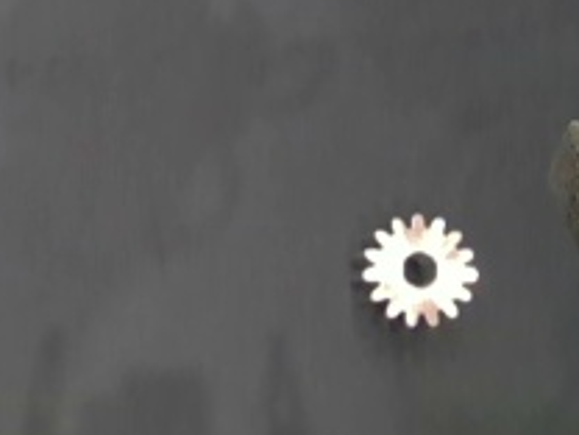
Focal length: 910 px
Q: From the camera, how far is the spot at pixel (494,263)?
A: It's 18.0in away.
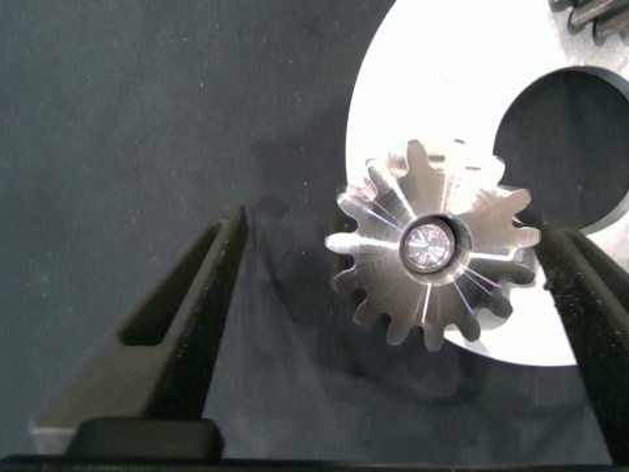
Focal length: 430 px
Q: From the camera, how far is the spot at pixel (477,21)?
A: It's 4.4in away.
